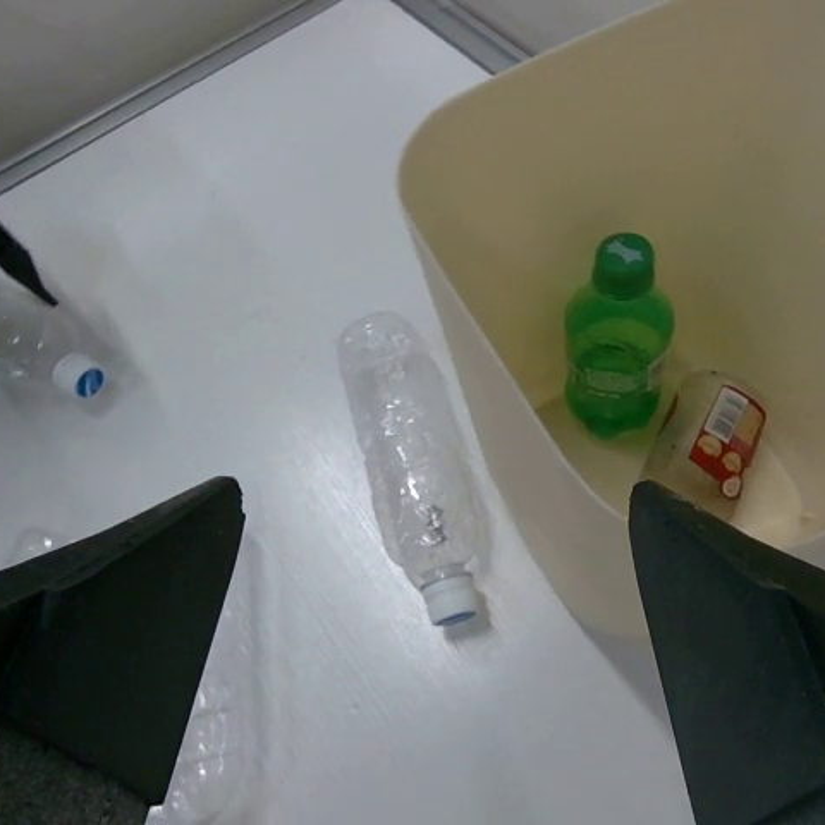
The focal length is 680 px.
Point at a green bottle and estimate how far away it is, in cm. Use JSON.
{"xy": [617, 317], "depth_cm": 35.3}
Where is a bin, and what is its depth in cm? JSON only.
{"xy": [796, 146], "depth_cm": 30.8}
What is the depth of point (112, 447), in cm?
51.2
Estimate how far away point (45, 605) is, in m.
0.081
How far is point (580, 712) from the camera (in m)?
0.393
